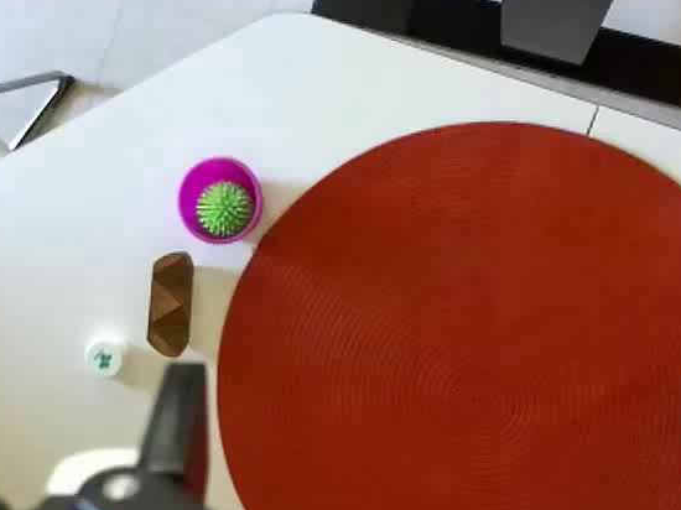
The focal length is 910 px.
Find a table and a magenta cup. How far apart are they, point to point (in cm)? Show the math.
Table: at (9, 297), depth ≈ 68.9 cm
Magenta cup: at (203, 176), depth ≈ 61.3 cm
Difference in the image plane ≈ 17.4 cm
Depth difference = 68.9 − 61.3 = 7.6 cm
Distance = √(difference in the image plane² + depth difference²) = √(17.4² + 7.6²) = 19.0 cm
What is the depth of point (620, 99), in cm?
121.8
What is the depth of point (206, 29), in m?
1.42
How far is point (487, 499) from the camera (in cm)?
61.4
